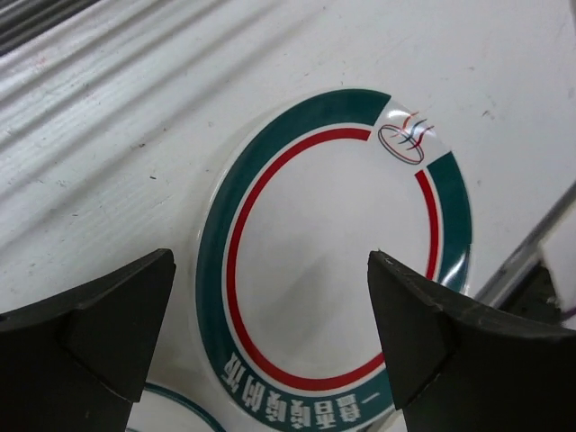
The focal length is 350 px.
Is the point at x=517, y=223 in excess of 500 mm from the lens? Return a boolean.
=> false
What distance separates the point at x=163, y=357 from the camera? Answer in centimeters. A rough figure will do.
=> 19 cm
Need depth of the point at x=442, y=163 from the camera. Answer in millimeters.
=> 243 mm
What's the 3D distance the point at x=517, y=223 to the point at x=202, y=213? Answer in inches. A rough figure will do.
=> 11 in
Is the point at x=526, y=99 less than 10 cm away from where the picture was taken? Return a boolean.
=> false
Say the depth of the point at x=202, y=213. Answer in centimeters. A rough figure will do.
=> 19 cm
